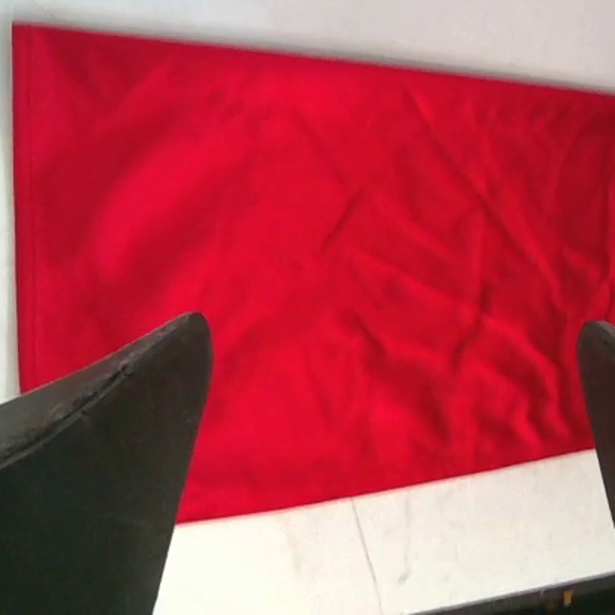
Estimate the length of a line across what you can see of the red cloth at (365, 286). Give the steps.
Real span ≈ 23.7 cm
Edge pixels: (342, 495), (391, 67)
Apparent span = √((391 - 342)² + (495 - 67)²) = 431 px
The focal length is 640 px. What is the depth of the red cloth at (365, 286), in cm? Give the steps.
Depth = focal length · real span / apparent span = 640 · 23.7 / 431 = 35.2 cm
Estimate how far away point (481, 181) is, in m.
0.39
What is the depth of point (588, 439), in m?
0.42
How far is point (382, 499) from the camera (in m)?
0.36
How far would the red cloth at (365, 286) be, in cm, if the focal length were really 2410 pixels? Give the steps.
Depth = focal length · real span / apparent span = 2410 · 23.7 / 431 = 132.5 cm
